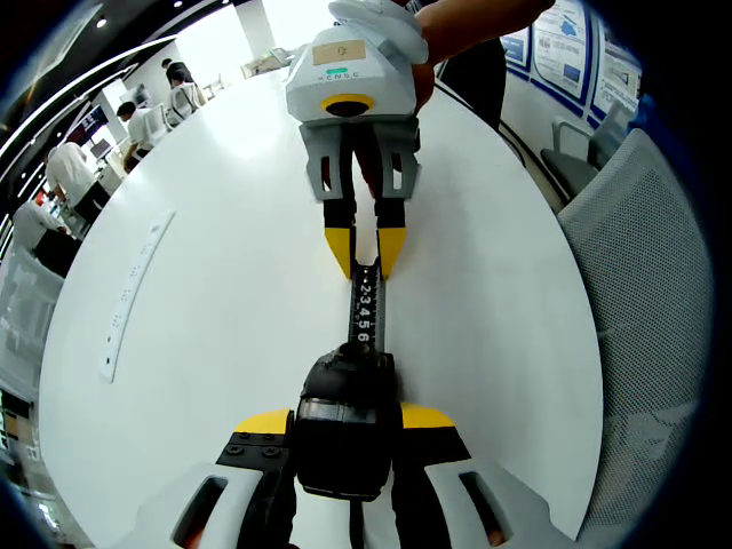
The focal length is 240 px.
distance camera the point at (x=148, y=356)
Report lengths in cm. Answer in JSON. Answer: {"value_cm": 20.5}
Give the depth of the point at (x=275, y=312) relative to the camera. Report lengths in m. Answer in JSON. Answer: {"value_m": 0.204}
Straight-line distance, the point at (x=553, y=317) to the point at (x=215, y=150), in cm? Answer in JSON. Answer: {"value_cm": 66.5}
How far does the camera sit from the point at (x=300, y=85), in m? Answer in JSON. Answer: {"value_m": 0.089}
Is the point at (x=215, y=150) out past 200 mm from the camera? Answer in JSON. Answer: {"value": true}
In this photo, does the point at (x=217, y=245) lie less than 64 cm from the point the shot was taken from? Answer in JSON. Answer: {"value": true}
